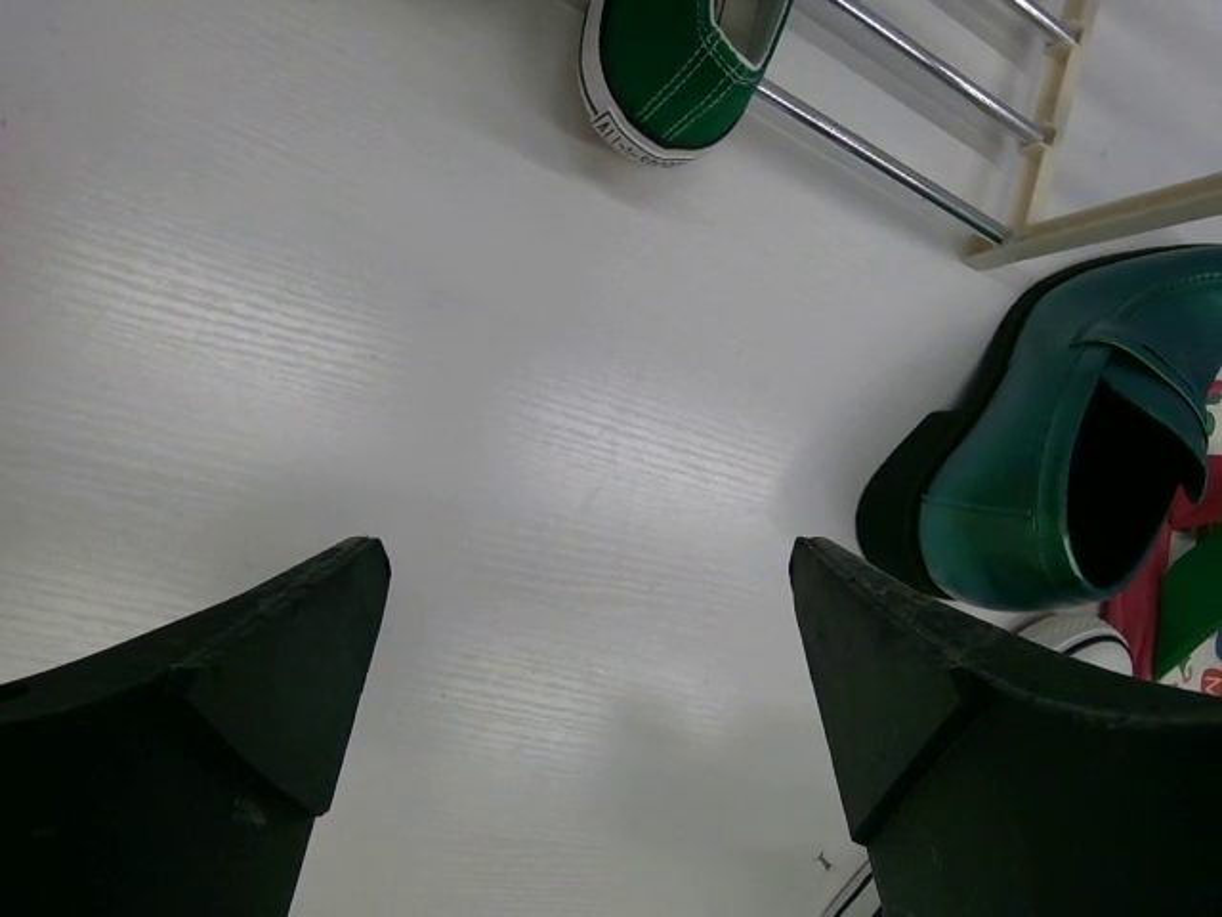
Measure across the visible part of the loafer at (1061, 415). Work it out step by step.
True size ≈ 11.4 cm
Edges: (986, 354), (1169, 505)
Size in the image = sqrt((1169 - 986)^2 + (505 - 354)^2) = 237 px
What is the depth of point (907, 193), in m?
0.386
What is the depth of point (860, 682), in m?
0.109
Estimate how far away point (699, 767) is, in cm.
35.8
